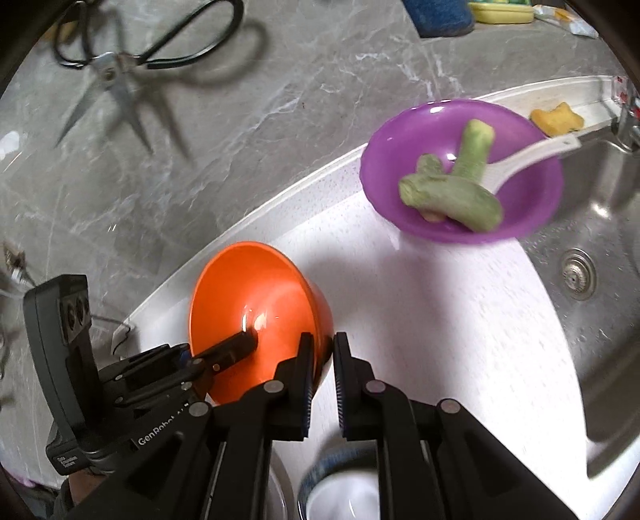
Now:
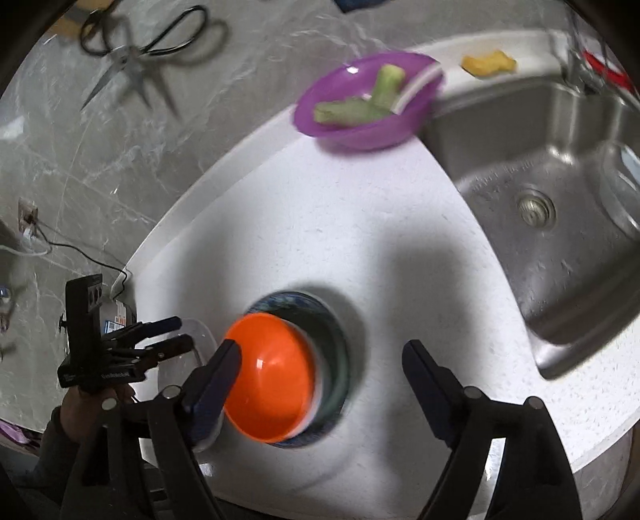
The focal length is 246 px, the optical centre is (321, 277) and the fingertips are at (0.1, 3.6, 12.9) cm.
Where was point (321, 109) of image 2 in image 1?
[414, 186]
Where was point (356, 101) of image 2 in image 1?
[456, 177]
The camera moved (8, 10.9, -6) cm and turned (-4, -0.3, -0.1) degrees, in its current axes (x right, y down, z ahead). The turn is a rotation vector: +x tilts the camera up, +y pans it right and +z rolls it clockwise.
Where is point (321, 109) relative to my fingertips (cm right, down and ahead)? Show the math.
Same point in image 1: (414, 186)
Lens distortion: too large to triangulate
Depth ~ 23.5 cm
Right of the camera ~ 0.0 cm
Down from the camera ~ -19.4 cm
Offset = (right, down, depth) - fingertips = (0.0, -19.4, 23.5) - (0.1, 3.6, 12.9) = (-0.1, -23.0, 10.6) cm
Is that point where the fingertips would close? no
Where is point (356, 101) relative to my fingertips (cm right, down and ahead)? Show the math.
Same point in image 1: (456, 177)
Lens distortion: too large to triangulate
Depth ~ 22.9 cm
Right of the camera ~ 4.1 cm
Down from the camera ~ -20.4 cm
Offset = (right, down, depth) - fingertips = (4.1, -20.4, 22.9) - (0.1, 3.6, 12.9) = (4.0, -24.0, 10.0) cm
Is that point where the fingertips would close? no
